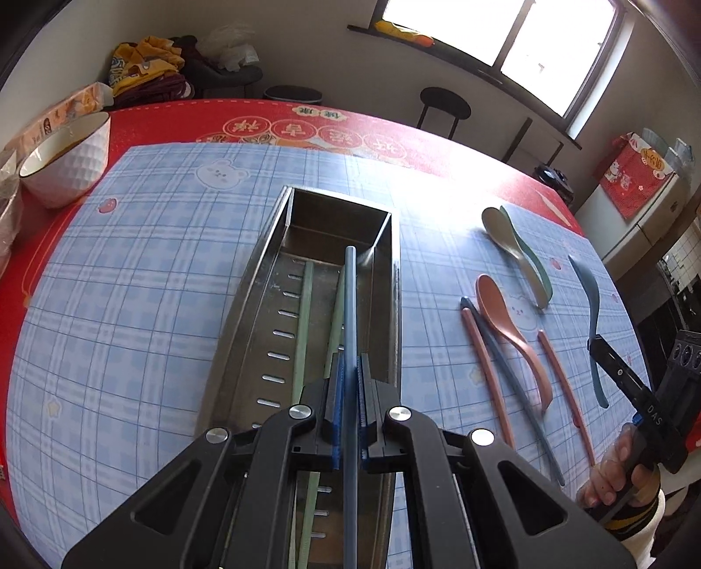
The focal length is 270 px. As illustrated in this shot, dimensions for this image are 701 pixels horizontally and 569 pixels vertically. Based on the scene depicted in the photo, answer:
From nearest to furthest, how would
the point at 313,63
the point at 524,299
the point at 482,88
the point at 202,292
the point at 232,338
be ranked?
the point at 232,338
the point at 202,292
the point at 524,299
the point at 313,63
the point at 482,88

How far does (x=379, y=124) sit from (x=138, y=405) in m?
0.542

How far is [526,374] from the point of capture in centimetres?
20.9

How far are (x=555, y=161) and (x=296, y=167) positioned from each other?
5.884 feet

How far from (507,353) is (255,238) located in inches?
9.80

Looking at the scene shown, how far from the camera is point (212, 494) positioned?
4.6 cm

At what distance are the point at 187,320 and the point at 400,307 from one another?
14.3 cm

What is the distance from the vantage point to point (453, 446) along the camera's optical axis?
0.071 meters

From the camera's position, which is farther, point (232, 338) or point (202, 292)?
point (202, 292)

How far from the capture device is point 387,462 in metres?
0.067

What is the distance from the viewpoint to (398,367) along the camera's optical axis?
14.1cm

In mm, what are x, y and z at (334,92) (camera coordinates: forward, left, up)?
(940, 62, 867)

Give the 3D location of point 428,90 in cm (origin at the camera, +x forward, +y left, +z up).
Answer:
(90.2, -35.2, 87.8)

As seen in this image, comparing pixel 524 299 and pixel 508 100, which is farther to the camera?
pixel 508 100

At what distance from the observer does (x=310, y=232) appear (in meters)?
0.234

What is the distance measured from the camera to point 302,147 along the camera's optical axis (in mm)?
322

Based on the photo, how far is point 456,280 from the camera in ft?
0.820

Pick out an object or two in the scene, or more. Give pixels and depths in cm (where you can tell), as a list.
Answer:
- blue checked mat (153, 306): 15.9 cm
- steel tray (259, 280)
- blue chopstick (349, 306): 13.5 cm
- white bowl (65, 161)
- pink spoon (508, 324): 22.1 cm
- black stool (445, 102): 92.6 cm
